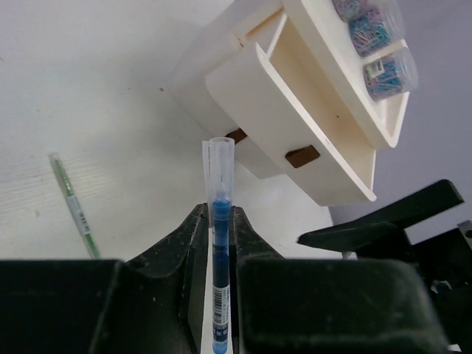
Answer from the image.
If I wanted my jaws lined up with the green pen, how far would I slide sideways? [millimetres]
197mm to the left
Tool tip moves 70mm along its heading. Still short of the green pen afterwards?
yes
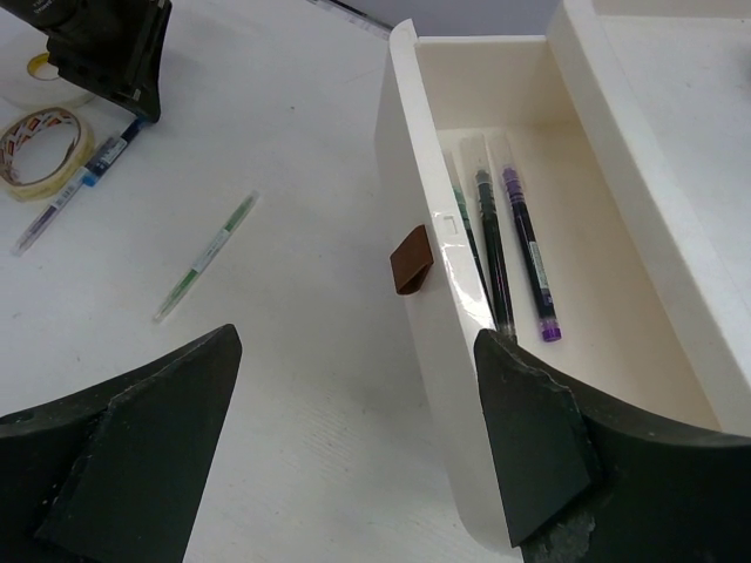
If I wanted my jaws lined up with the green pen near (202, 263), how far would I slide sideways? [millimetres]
154mm to the left
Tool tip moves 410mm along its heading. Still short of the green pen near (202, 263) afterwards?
no
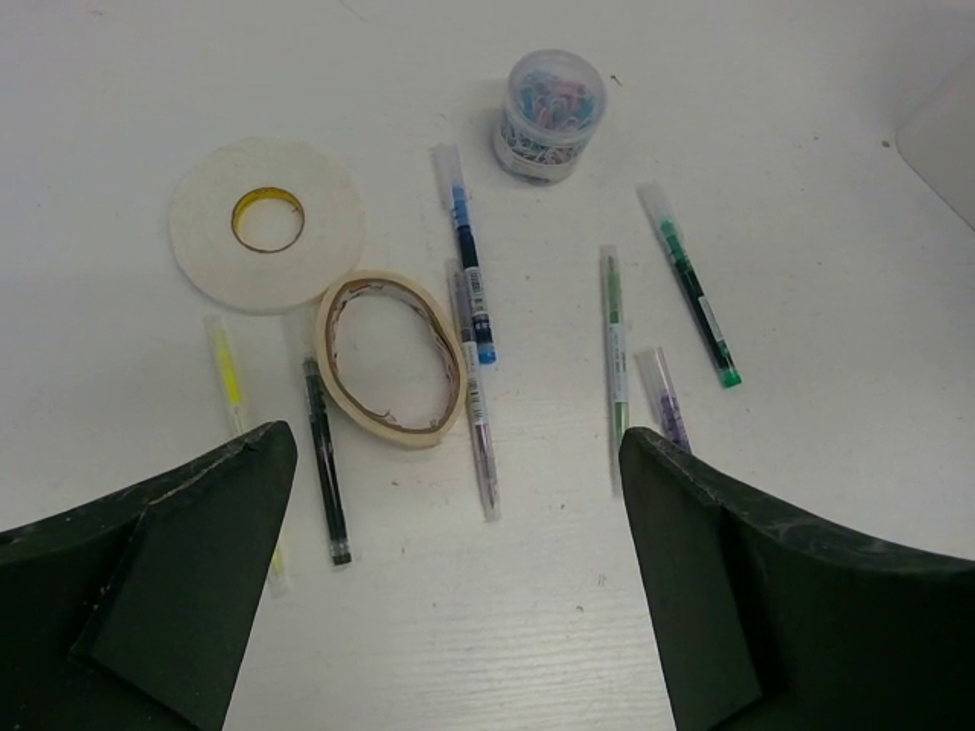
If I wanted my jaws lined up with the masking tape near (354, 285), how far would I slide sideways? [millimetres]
65mm to the left
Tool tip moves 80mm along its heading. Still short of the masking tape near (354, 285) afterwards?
yes
